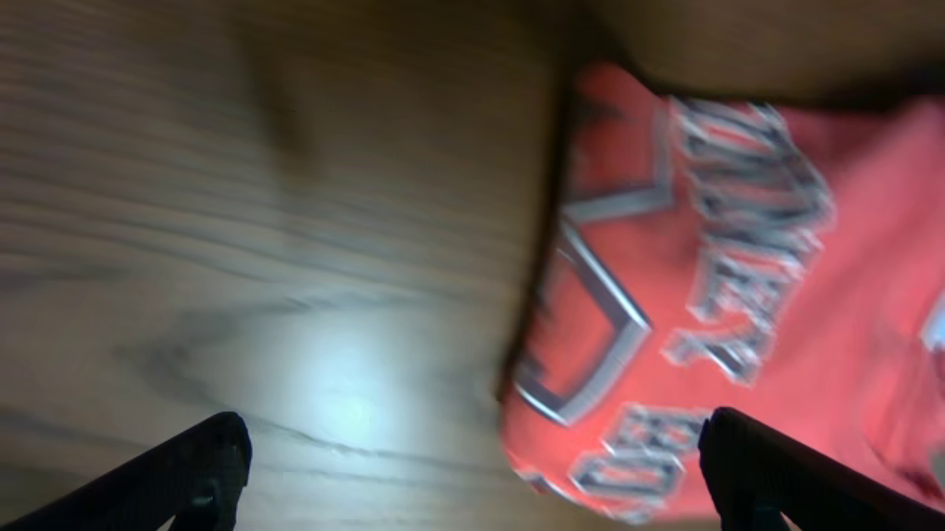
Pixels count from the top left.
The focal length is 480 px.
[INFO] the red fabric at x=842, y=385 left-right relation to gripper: right
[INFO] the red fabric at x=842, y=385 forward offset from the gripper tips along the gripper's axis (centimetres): 10
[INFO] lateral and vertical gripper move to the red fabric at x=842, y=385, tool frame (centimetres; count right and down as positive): (17, 7)
